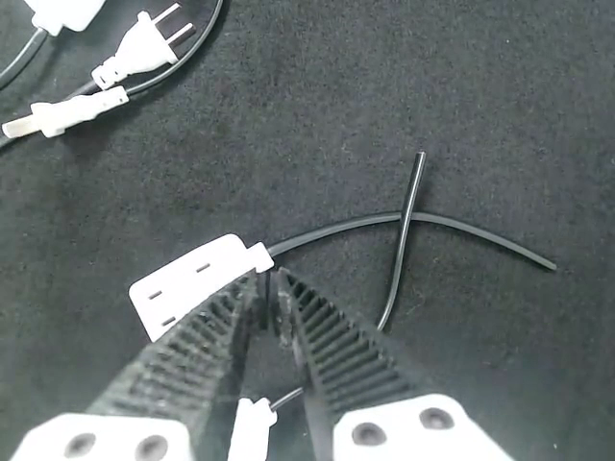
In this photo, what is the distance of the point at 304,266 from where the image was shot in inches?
7.49

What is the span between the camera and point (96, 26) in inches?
8.37

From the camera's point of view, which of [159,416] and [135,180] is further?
[135,180]

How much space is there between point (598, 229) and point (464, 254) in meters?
0.057

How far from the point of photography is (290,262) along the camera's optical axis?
191mm

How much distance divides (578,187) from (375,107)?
9.4cm

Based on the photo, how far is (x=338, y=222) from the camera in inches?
7.55

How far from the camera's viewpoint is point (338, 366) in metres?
0.092

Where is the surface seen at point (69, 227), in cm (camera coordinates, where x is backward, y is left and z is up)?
(-19.9, 10.5, -0.1)

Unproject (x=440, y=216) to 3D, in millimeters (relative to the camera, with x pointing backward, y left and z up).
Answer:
(-189, -60, 3)

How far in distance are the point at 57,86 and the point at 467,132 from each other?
193 mm

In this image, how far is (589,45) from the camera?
198mm

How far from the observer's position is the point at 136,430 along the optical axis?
0.074 m

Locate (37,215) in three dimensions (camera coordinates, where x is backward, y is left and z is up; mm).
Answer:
(-200, 121, 4)

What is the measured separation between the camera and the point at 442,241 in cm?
18.9

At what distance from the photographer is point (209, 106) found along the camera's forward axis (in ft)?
0.669

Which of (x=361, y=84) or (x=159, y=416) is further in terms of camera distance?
(x=361, y=84)

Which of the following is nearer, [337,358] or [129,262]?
[337,358]

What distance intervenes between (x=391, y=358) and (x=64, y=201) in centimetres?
17.1

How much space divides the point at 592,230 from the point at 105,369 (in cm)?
21.6

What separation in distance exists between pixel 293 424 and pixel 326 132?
0.127 m
